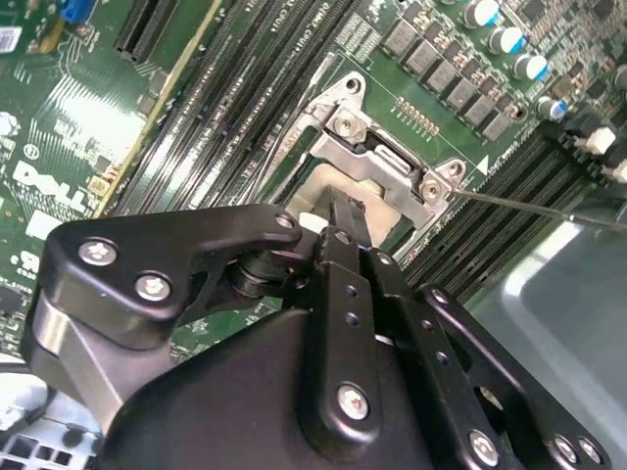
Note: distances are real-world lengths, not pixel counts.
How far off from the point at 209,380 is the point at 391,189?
11.4cm

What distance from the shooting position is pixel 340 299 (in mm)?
87

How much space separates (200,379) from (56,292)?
0.029 metres

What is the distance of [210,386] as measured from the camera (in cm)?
6.1

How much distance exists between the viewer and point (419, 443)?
69 millimetres

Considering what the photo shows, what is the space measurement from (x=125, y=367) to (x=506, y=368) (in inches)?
3.51

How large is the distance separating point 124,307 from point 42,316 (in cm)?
1.9

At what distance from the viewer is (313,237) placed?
0.125 metres

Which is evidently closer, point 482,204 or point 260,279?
point 260,279

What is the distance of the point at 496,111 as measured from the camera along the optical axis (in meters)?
0.151

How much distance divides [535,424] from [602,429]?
0.251 feet

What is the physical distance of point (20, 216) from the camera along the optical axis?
15.4cm

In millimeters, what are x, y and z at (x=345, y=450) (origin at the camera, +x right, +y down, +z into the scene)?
(5, 33, 58)

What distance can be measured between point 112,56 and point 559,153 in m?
0.178

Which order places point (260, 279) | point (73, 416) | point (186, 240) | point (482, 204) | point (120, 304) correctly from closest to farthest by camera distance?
point (120, 304) < point (186, 240) < point (260, 279) < point (482, 204) < point (73, 416)

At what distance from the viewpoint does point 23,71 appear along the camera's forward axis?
13.0 centimetres

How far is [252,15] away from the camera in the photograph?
0.129 metres

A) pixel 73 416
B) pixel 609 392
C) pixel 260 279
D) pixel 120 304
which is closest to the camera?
pixel 120 304

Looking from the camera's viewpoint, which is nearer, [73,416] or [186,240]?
[186,240]

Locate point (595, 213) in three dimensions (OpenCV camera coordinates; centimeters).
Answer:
(13.0, -0.9, 17.6)

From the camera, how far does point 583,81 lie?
152 millimetres

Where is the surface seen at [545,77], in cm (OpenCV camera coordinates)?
(9.2, -6.1, 15.1)

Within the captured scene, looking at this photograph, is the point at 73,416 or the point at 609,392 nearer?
the point at 609,392
